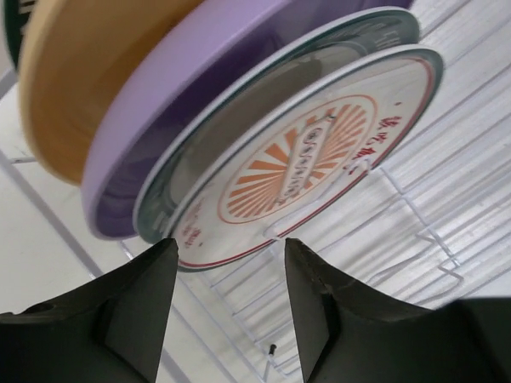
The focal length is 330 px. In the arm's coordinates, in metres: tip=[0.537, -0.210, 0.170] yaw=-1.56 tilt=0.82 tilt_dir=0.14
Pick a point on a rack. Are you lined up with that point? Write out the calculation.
Rack: pixel (421, 230)
Where the gripper would land, going straight down: (247, 225)
Gap right in the image ~ 0.139 m
Gap up in the image ~ -0.013 m
Image right, in the arm's axes = (cos(yaw), sin(yaw)) = (cos(-1.56), sin(-1.56)) = (0.011, -1.000)
Image up, in the arm's axes = (-sin(yaw), cos(yaw)) = (1.000, 0.011)
Move = gap right * image right + gap up * image up = 0.139 * (0.011, -1.000) + (-0.013) * (1.000, 0.011) = (-0.011, -0.139) m
New position = tip + move = (0.537, -0.210) + (-0.011, -0.139) = (0.526, -0.349) m
Length of the move = sqrt((-0.011)**2 + (-0.139)**2) = 0.139 m
Lined up (within 0.02 m)? 0.139 >= 0.02, so no
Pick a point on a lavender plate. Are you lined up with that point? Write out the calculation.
Lavender plate: pixel (226, 36)
Where the gripper would land, going straight down: (247, 225)
Gap right in the image ~ 0.010 m, after correcting for the viewing angle (in raw pixels, the point is left of the landing spot)
Gap up in the image ~ 0.069 m
Image right, in the arm's axes = (cos(yaw), sin(yaw)) = (cos(-1.56), sin(-1.56)) = (0.011, -1.000)
Image up, in the arm's axes = (-sin(yaw), cos(yaw)) = (1.000, 0.011)
Move = gap right * image right + gap up * image up = 0.010 * (0.011, -1.000) + 0.069 * (1.000, 0.011) = (0.069, -0.009) m
New position = tip + move = (0.537, -0.210) + (0.069, -0.009) = (0.606, -0.219) m
Length of the move = sqrt(0.069**2 + (-0.009)**2) = 0.070 m
Lined up (within 0.02 m)? 0.070 >= 0.02, so no
